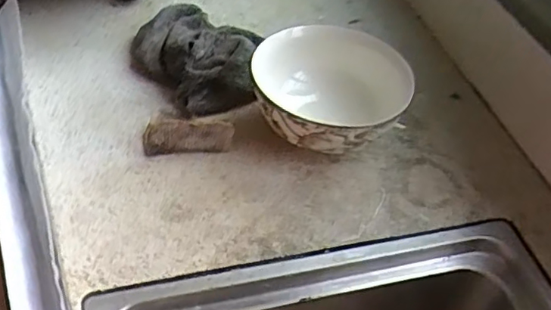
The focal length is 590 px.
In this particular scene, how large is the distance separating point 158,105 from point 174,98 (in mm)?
24

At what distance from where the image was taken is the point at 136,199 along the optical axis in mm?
582

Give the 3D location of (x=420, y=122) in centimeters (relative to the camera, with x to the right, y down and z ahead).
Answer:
(18.1, -4.1, 72.9)

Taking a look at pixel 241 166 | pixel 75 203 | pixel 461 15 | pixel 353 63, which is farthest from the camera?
pixel 461 15

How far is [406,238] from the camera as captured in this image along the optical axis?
59.2cm

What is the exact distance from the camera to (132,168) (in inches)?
23.91

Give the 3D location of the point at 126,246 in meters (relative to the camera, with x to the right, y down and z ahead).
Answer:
(-0.137, 0.084, 0.537)

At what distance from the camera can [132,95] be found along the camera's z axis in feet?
2.316

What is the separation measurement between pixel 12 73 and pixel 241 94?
259 mm

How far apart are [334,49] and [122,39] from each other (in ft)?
0.923

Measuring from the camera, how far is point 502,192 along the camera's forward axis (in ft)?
2.135

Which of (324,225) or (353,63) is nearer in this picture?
(324,225)

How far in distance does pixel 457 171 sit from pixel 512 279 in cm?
13.6

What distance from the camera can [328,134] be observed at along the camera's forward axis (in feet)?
1.905

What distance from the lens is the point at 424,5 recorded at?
93.0 centimetres

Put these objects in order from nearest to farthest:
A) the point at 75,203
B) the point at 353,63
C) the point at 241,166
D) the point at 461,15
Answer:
the point at 75,203 < the point at 241,166 < the point at 353,63 < the point at 461,15

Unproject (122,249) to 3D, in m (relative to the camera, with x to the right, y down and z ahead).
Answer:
(-0.139, 0.087, 0.534)

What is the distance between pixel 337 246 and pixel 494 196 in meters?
0.202

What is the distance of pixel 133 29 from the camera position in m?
0.783

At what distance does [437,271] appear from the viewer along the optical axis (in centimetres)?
58.9

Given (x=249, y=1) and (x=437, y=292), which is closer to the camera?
(x=437, y=292)

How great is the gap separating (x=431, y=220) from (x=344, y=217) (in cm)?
9.5
